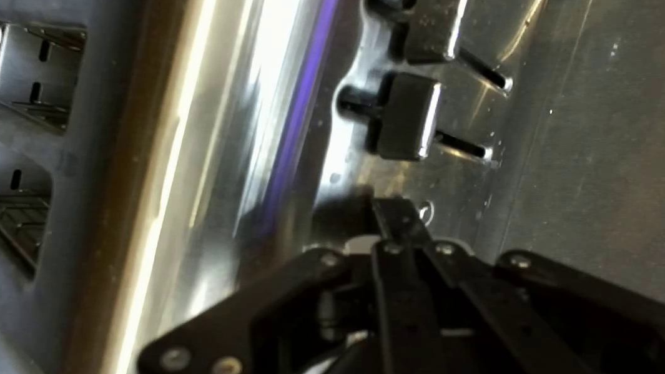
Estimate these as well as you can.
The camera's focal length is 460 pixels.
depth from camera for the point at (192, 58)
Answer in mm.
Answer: 129 millimeters
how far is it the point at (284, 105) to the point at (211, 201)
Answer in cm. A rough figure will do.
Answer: 4 centimeters
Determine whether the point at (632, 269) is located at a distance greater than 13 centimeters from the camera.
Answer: Yep
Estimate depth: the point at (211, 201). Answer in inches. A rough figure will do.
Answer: 5 inches
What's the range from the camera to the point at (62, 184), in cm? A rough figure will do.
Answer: 15 centimeters
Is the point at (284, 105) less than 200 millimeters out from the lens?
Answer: Yep
